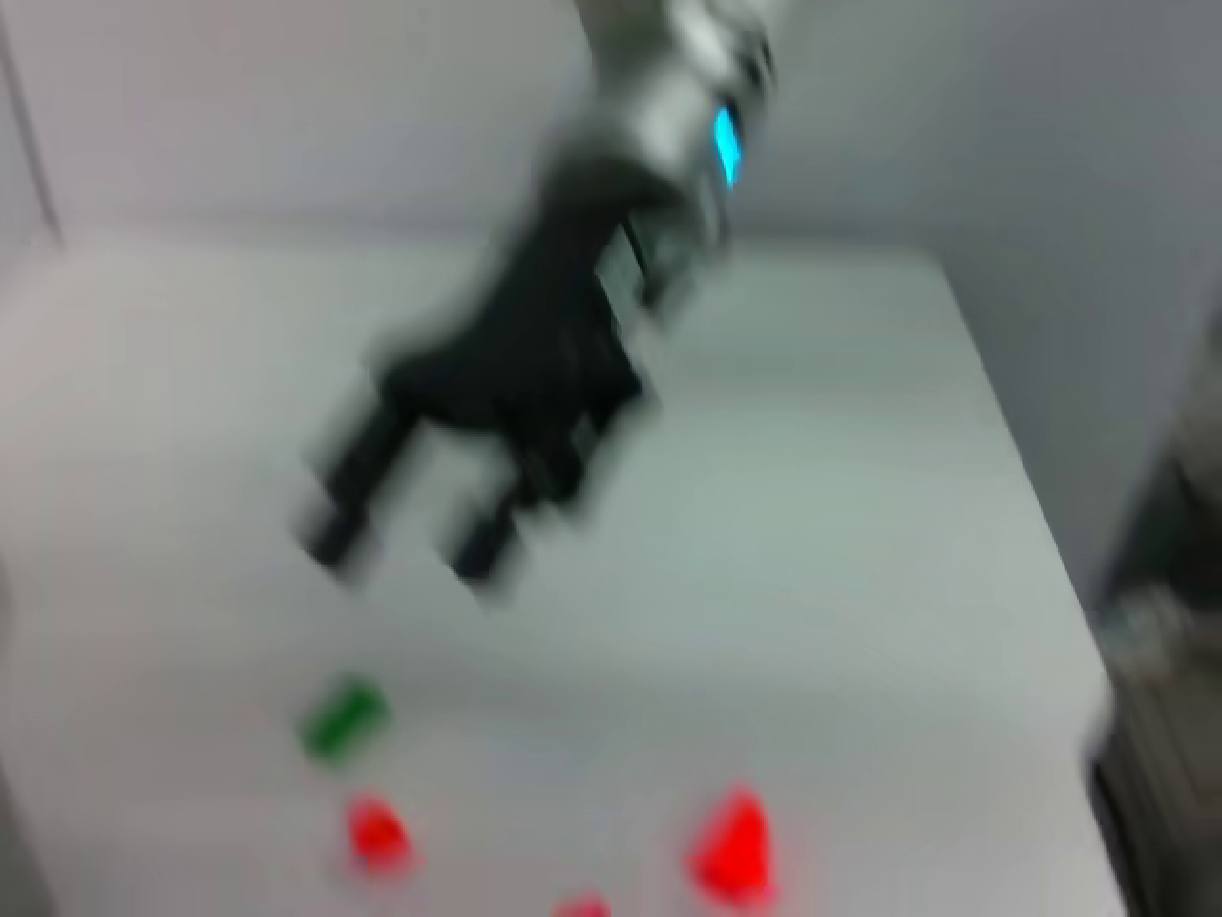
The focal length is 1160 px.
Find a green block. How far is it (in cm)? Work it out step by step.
Pixel: (354, 711)
Edge pixels: (311, 754), (377, 688)
Size in pixels = √((377 - 311)² + (754 - 688)²) = 93 px
True size ≈ 3.8 cm
Distance from the camera = focal length × true size / size in pixels = 1160 × 3.8 / 93 = 47.4 cm
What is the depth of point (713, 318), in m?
0.74
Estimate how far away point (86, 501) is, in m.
0.58
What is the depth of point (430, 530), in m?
0.56
